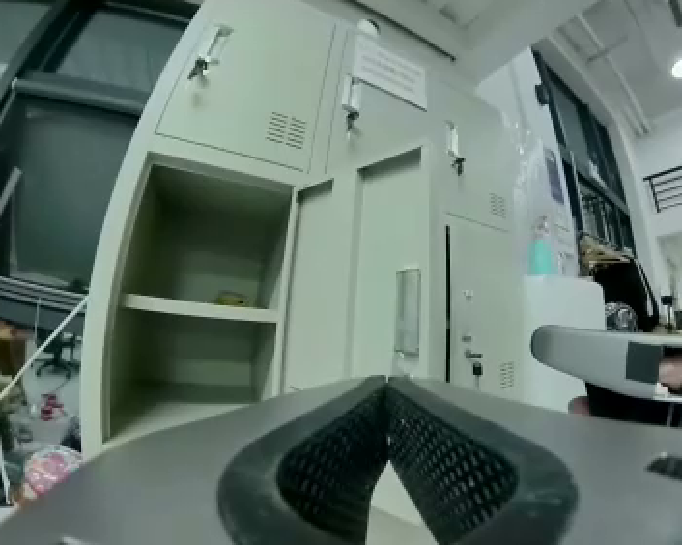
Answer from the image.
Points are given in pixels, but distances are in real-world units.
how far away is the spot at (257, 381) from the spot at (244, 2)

~85.6 centimetres

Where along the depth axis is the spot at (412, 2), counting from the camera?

About 122.0 centimetres from the camera.

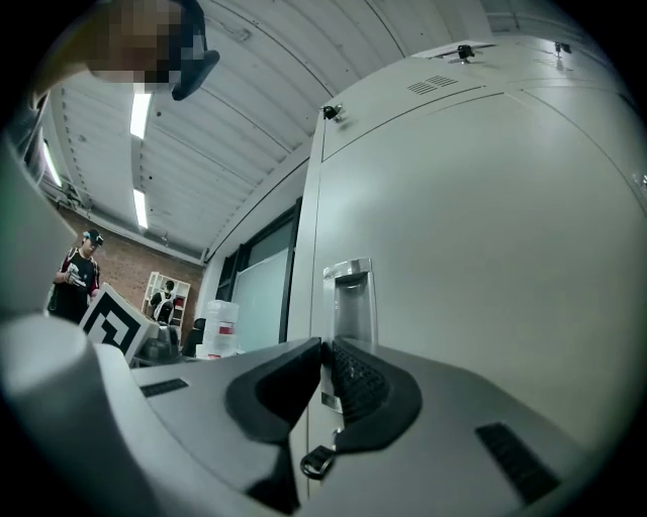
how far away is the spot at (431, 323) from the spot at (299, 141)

~190.0 centimetres

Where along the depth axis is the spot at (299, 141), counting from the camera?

About 139.8 centimetres from the camera.

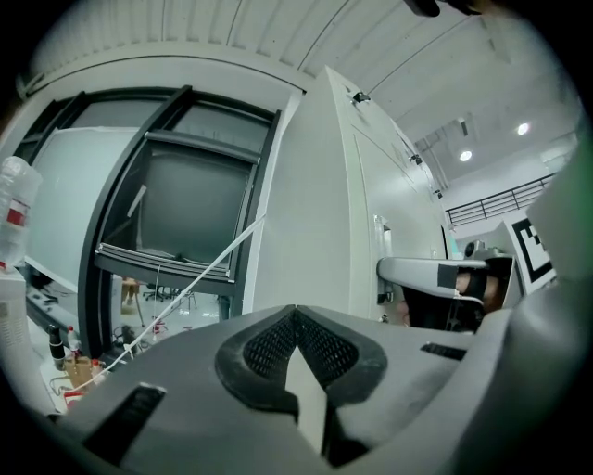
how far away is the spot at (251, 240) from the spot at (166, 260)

~46.7 centimetres

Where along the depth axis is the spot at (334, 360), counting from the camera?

About 6.3 centimetres from the camera.

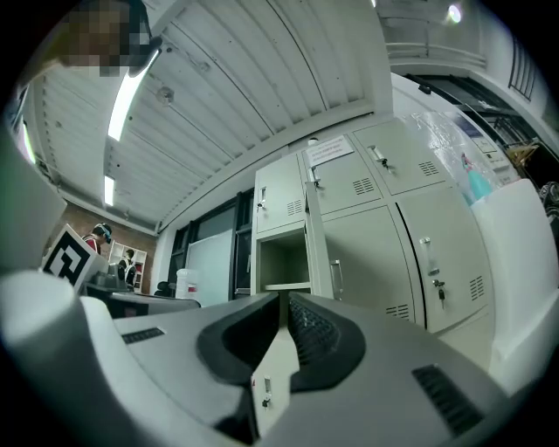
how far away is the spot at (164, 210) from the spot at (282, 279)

~380.4 centimetres

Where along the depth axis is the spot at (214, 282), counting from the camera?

About 180.3 centimetres from the camera.

